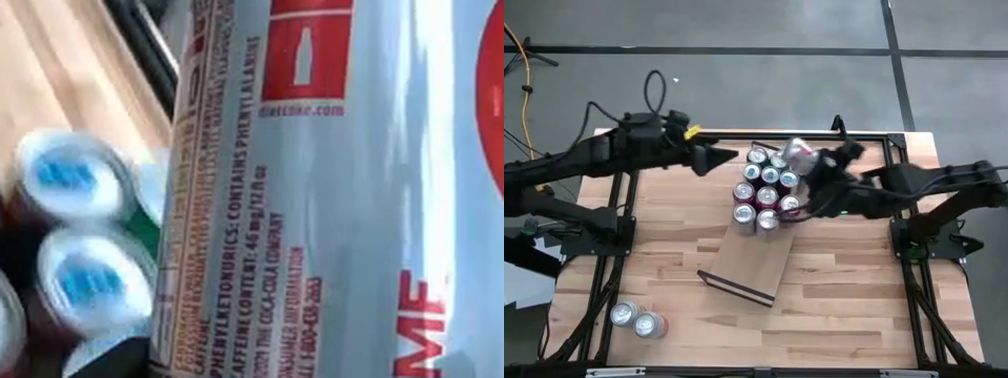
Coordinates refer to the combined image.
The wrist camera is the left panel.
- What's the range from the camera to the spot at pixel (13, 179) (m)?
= 0.297
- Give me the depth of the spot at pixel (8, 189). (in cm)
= 30.5
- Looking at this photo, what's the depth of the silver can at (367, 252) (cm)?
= 7.4
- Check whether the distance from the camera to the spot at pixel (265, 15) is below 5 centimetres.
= no
